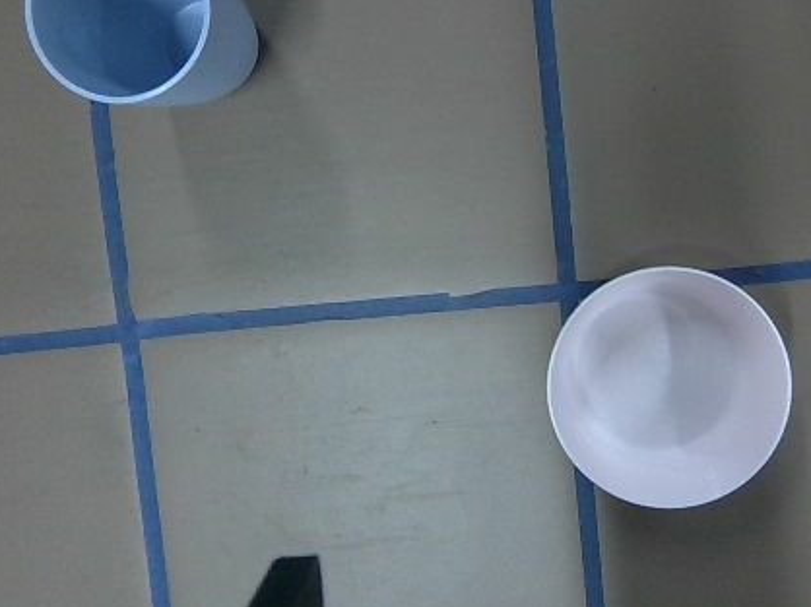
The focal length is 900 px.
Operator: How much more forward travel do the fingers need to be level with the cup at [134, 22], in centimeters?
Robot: 30.7cm
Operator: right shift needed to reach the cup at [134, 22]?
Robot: no
